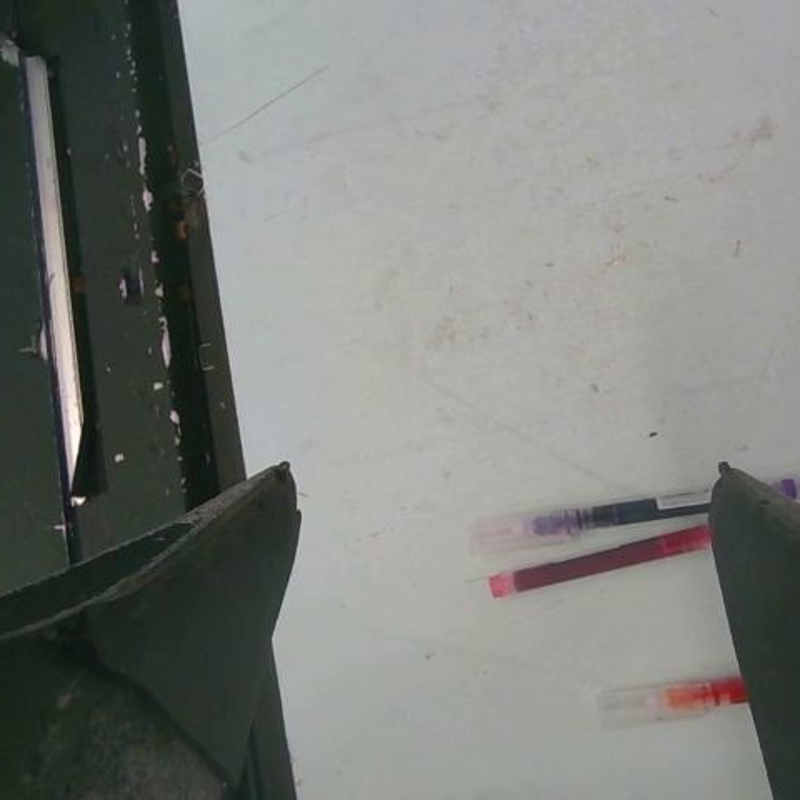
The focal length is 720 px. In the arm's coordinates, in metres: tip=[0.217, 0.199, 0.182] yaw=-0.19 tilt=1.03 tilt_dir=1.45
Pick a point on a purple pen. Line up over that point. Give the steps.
Purple pen: at (554, 525)
Spot straight below the gripper: (546, 490)
Gap right in the picture ≈ 0.004 m
Gap up in the picture ≈ -0.016 m
Picture right, in the arm's axes = (cos(yaw), sin(yaw)) = (cos(-0.19), sin(-0.19)) = (0.982, -0.189)
Picture up, in the arm's axes = (-sin(yaw), cos(yaw)) = (0.189, 0.982)
Move = gap right * picture right + gap up * picture up = 0.004 * (0.982, -0.189) + (-0.016) * (0.189, 0.982) = (0.001, -0.016) m
New position = tip + move = (0.217, 0.199) + (0.001, -0.016) = (0.218, 0.183) m
Length of the move = sqrt(0.001^2 + (-0.016)^2) = 0.016 m
Already lined up (within 0.02 m)? 0.016 < 0.02, so yes
